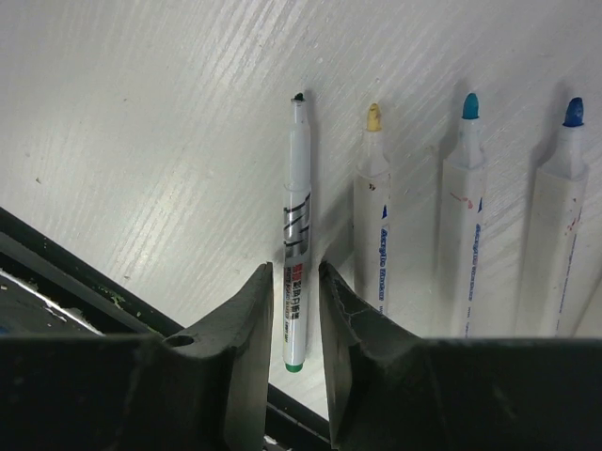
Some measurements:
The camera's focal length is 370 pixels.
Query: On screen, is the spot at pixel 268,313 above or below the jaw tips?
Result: below
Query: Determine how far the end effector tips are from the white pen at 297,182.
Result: 3.8 cm
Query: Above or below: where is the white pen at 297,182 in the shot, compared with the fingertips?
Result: above
